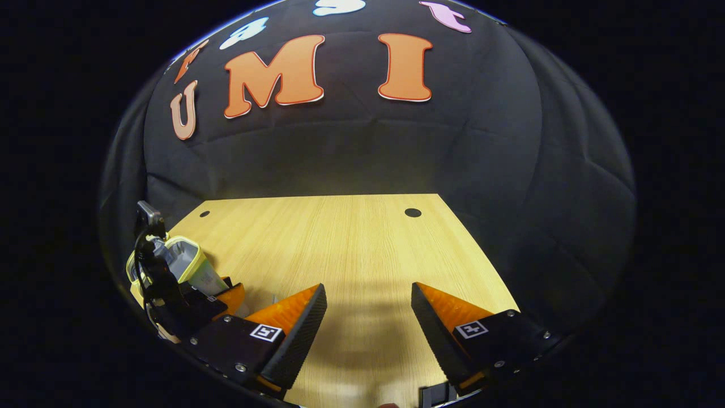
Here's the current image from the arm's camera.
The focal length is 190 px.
Question: How far off is the spot at (x=224, y=128) from whoever took this picture?
[A] 0.310 m [B] 0.444 m
Answer: B

Question: What distance is there between the spot at (x=353, y=188) and the spot at (x=438, y=272)?
[A] 3.730 m [B] 0.903 m [C] 0.444 m [D] 1.835 m
Answer: C

Question: Depth estimate for the spot at (x=465, y=275), please.
[A] 0.569 m [B] 0.962 m [C] 1.626 m [D] 0.337 m
Answer: D

Question: does the spot at (x=438, y=272) exceed 0.2 m in distance from the camera
[A] Yes [B] No
Answer: A

Question: Estimate the camera's range to the spot at (x=388, y=267).
[A] 0.118 m [B] 0.379 m [C] 0.211 m [D] 0.679 m
Answer: B

Question: Camera distance of the spot at (x=213, y=257)?
[A] 0.555 m [B] 0.252 m [C] 0.170 m [D] 0.374 m
Answer: D

